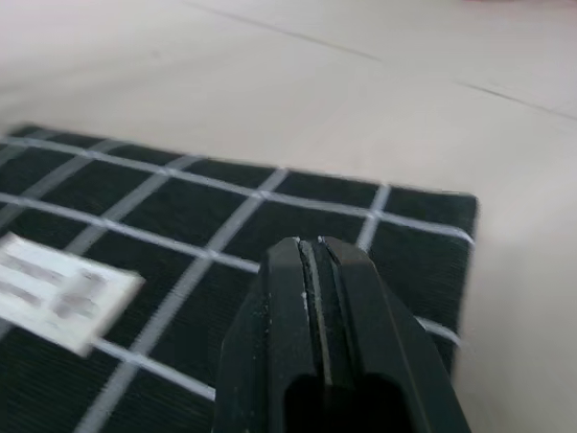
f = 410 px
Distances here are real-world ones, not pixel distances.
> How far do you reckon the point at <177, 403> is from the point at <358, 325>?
A string stretched from the point at <177, 403> to the point at <358, 325> would measure 6.1 cm.
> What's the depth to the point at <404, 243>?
The camera depth at the point at <404, 243> is 13.8 cm.
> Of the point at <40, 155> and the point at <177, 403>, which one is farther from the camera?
Seen from the camera, of the point at <177, 403> and the point at <40, 155> the further one is the point at <40, 155>.
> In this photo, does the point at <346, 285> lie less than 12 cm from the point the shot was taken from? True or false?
True.
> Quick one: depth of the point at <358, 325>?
The distance between the lens and the point at <358, 325> is 6.3 cm.
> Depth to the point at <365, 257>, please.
From the viewpoint of this photo, the point at <365, 257> is 7.8 cm away.
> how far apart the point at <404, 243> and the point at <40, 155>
Straight-line distance, the point at <404, 243> to the point at <40, 155>: 17.0 cm.
